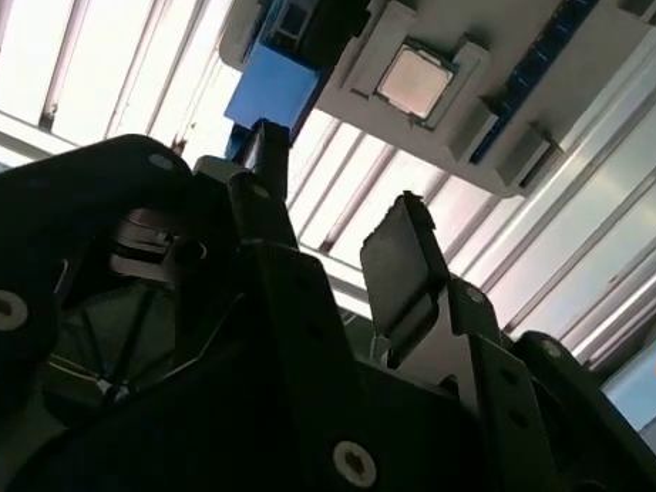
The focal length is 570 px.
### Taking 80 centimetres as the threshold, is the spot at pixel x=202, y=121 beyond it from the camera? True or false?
false

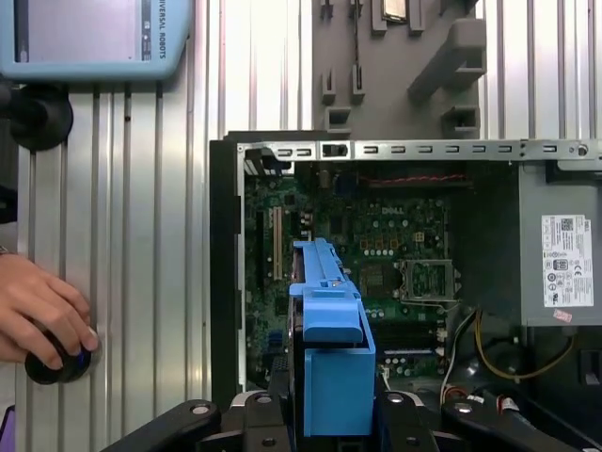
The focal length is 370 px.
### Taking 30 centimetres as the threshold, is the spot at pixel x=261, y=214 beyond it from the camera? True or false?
true

